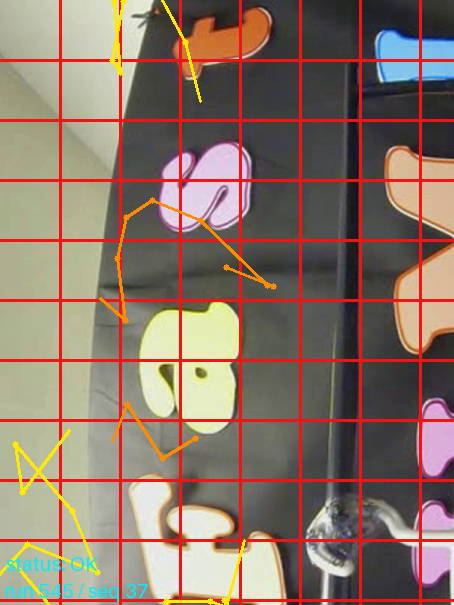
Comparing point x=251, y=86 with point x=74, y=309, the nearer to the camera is point x=251, y=86.
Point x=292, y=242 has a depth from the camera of 647 mm.
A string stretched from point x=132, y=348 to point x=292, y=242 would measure 335 mm.
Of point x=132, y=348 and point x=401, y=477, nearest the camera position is point x=401, y=477.
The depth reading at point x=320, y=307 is 620 mm.
